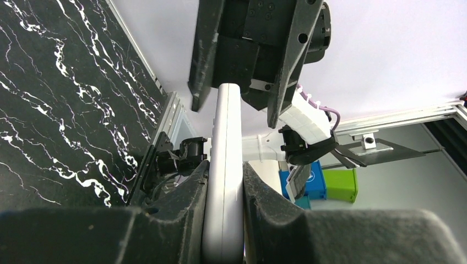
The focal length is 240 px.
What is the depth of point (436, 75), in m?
0.736
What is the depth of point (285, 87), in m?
0.176
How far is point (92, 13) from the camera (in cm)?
50.4
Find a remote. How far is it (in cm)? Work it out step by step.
Position in the image: (226, 165)
Edges: (208, 173), (242, 173)
Size in the image = 242 - 208 = 34 px
Physical size: about 1.6 cm
Distance from the camera = focal length * physical size / size in the image = 240 * 1.6 / 34 = 11.3 cm
